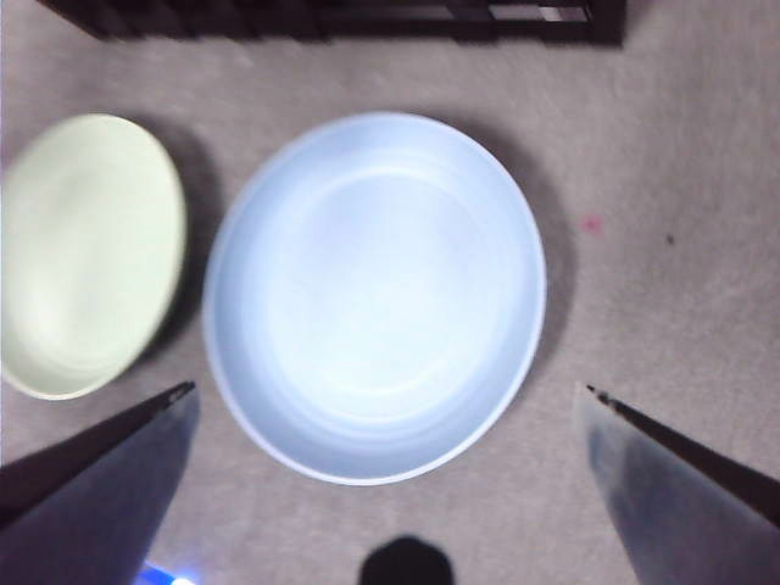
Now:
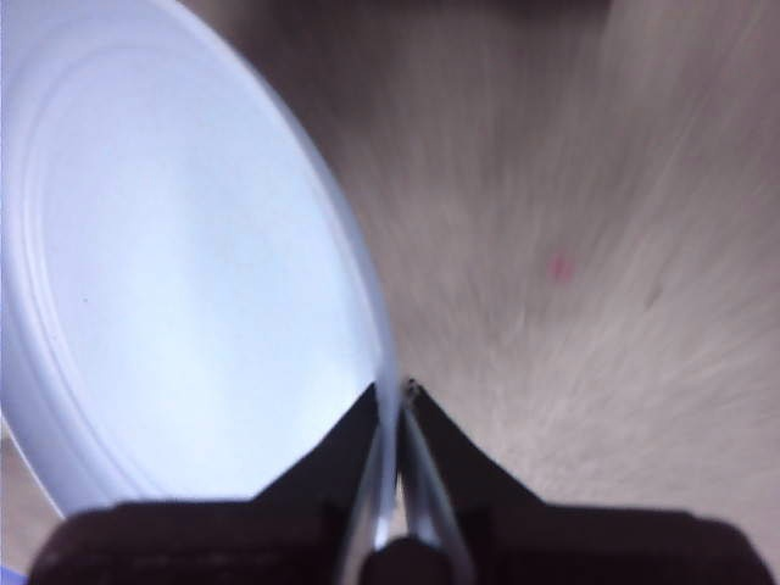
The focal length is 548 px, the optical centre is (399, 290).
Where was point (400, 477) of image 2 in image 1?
on the gripper
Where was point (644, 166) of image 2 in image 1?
[656, 136]
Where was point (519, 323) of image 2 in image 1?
[561, 268]
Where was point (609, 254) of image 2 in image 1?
[634, 205]
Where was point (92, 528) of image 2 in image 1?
on the gripper
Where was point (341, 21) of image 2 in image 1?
[421, 54]
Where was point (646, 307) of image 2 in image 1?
[667, 246]
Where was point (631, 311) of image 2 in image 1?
[655, 250]
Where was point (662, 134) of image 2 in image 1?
[668, 112]
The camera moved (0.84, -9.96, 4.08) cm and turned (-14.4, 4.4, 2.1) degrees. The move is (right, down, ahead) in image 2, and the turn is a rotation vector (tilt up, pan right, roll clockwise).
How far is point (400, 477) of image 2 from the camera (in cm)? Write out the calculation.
In image 1: it moves with the camera, so can't triangulate
Estimated depth ≈ 11.9 cm
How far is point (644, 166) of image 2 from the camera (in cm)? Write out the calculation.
In image 1: (656, 136)
Lens distortion: small
Without the rotation = (656, 136) rotated by (14.4, -4.4, -2.1) degrees = (623, -29)
Parallax in y = -29 - 166 = -195 px
Pixels from centre = -29 - 290 = -319 px
Depth = (focal length · move down - pixels from centre · move ahead) / parallax = (548 · (-9.96) - (-319) · 4.08) / (-195) = (-5458.08 - (-1301.52)) / (-195) = -4156.56 / (-195) = 21.3 cm
